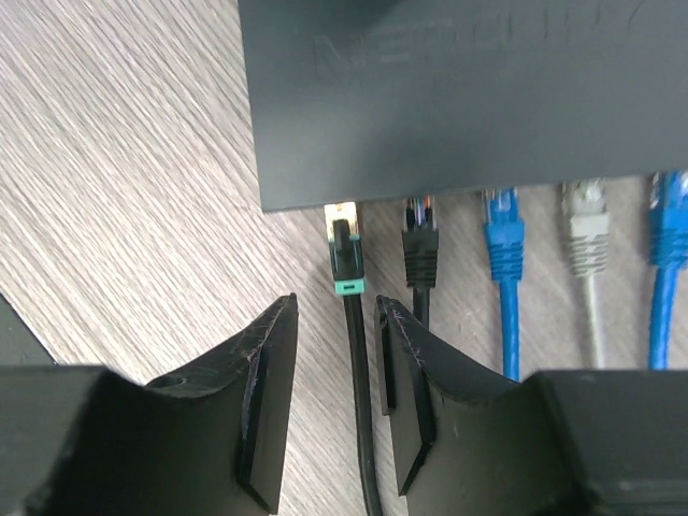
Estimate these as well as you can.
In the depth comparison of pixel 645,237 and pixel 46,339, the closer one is pixel 645,237.
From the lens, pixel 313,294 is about 17.5 cm away.
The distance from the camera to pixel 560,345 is 16.8 cm.
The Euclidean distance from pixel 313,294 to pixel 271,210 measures 4.2 cm.
